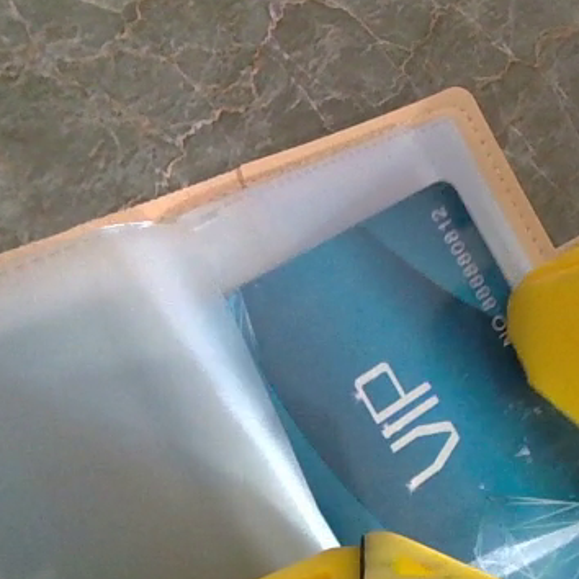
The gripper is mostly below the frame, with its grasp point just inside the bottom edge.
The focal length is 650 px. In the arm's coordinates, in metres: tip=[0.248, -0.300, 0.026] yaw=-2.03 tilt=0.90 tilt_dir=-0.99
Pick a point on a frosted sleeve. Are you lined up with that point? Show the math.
Frosted sleeve: pixel (13, 481)
Where the gripper would land if lowered straight down: (326, 567)
Error right in the picture ~ -0.047 m
Error up in the picture ~ 0.012 m
Picture right, in the arm's axes = (cos(yaw), sin(yaw)) = (cos(-2.03), sin(-2.03)) = (-0.443, -0.896)
Picture up, in the arm's axes = (-sin(yaw), cos(yaw)) = (0.896, -0.443)
Move = error right * picture right + error up * picture up = -0.047 * (-0.443, -0.896) + 0.012 * (0.896, -0.443) = (0.032, 0.037) m
Goal = tip + move = (0.248, -0.300) + (0.032, 0.037) = (0.280, -0.263) m
Distance to move = sqrt(0.032**2 + 0.037**2) = 0.049 m
Lined up (within 0.02 m)? 0.049 >= 0.02, so no
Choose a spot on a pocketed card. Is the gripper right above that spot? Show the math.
Pocketed card: pixel (408, 414)
Where the gripper would land if lowered straight down: (326, 567)
Error right in the picture ~ 0.008 m
Error up in the picture ~ 0.024 m
Picture right, in the arm's axes = (cos(yaw), sin(yaw)) = (cos(-2.03), sin(-2.03)) = (-0.443, -0.896)
Picture up, in the arm's axes = (-sin(yaw), cos(yaw)) = (0.896, -0.443)
Move = error right * picture right + error up * picture up = 0.008 * (-0.443, -0.896) + 0.024 * (0.896, -0.443) = (0.018, -0.018) m
Goal = tip + move = (0.248, -0.300) + (0.018, -0.018) = (0.266, -0.318) m
Distance to move = sqrt(0.018**2 + (-0.018)**2) = 0.025 m
Lined up (within 0.02 m)? 0.025 >= 0.02, so no
